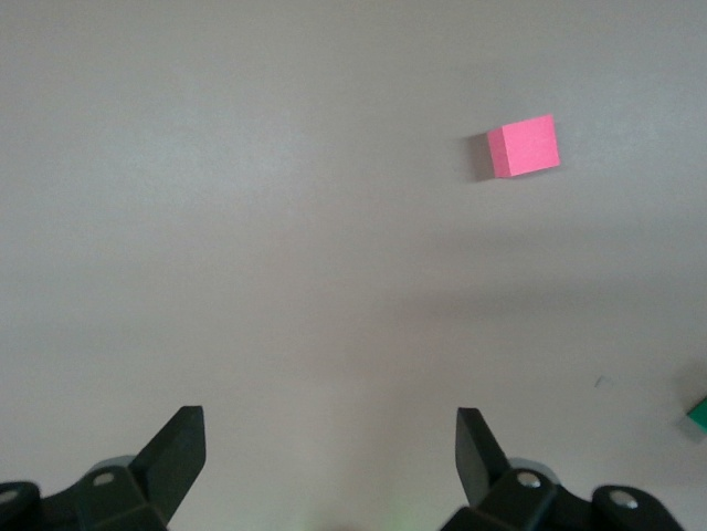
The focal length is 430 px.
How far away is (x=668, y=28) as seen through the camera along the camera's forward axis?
527 mm

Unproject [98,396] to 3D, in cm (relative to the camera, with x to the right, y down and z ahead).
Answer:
(-38.2, 18.7, 62.9)

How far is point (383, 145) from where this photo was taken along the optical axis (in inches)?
21.94

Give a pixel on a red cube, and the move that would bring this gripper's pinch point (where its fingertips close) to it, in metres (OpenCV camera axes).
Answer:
(524, 147), offset (0.206, -0.205, 0.334)

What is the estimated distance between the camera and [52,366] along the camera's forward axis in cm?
62.0

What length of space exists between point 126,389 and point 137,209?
0.874 feet

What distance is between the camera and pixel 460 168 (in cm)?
56.2

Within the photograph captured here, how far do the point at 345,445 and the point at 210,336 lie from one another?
25.6cm

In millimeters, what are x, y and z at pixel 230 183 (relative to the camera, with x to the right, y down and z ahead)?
(-168, -116, 569)

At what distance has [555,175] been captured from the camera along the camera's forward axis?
56.1 cm

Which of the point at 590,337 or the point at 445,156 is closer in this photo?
the point at 445,156

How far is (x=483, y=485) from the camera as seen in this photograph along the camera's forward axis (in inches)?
4.66

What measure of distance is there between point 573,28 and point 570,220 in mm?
239

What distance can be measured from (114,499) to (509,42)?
1.977ft

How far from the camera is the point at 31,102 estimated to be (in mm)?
551

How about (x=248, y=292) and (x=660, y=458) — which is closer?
(x=248, y=292)

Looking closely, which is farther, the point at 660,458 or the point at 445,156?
the point at 660,458

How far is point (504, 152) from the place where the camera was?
507 millimetres
